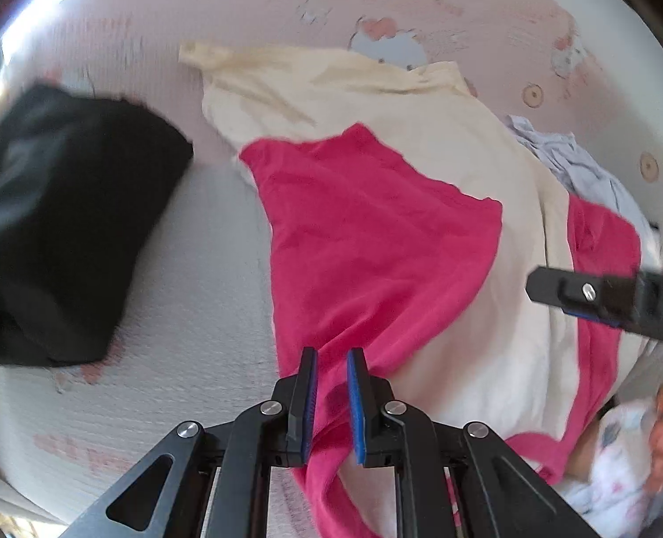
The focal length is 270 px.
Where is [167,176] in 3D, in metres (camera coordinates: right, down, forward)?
(-0.158, -0.091, 0.219)

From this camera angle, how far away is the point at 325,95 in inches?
12.36

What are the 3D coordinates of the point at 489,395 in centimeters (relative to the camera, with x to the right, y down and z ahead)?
(11.4, 8.9, 15.6)

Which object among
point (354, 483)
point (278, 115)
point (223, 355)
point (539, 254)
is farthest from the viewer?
point (278, 115)

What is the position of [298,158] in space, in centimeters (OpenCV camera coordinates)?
(-2.8, -9.4, 21.8)

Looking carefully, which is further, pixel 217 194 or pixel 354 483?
pixel 217 194

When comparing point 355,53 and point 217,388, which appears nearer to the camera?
point 217,388

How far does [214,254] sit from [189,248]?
0.084ft

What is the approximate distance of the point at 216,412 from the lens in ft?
0.49

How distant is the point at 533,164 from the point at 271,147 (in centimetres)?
37.8

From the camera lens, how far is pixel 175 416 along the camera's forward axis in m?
0.14

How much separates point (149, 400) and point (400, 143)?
35.7cm

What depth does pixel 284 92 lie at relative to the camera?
0.31 metres

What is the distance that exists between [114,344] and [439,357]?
24.7 cm

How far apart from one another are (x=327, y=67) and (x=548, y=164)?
0.39m

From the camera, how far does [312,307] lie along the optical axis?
0.500 feet

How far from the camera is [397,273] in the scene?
183 mm

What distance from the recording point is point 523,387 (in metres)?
0.16

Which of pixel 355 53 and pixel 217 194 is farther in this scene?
pixel 355 53

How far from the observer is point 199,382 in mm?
157

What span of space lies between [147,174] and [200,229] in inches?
2.88

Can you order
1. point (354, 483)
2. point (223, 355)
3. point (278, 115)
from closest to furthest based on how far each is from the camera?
point (354, 483), point (223, 355), point (278, 115)

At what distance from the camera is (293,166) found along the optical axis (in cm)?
20.9
